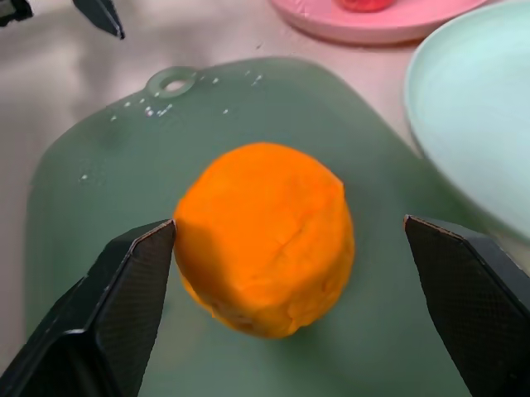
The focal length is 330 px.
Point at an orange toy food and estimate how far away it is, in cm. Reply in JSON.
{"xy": [263, 243], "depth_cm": 9.9}
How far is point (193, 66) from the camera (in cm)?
24.9
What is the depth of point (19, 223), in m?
0.191
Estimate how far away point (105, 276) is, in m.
0.064
